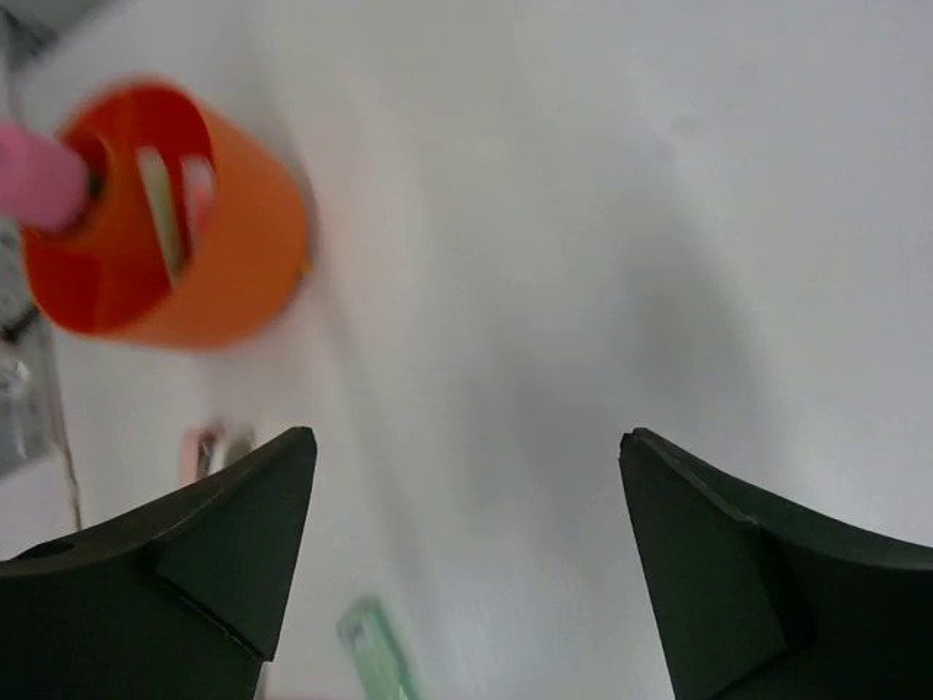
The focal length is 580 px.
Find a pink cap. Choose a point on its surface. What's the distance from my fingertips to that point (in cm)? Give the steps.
Where the fingertips would meet: at (466, 440), depth ~ 14.9 cm
Pink cap: at (44, 175), depth ~ 26.5 cm
Ahead = object depth - fingertip depth = 26.5 - 14.9 = 11.6 cm
Right of the fingertips ~ -20.0 cm
Down from the fingertips ~ -10.6 cm
Total distance = sqrt(ahead**2 + right**2 + down**2) = sqrt(11.6**2 + (-20.0)**2 + (-10.6)**2) = 25.4 cm
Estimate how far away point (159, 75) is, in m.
0.465
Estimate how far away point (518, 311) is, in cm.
32.7
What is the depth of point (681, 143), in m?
0.311
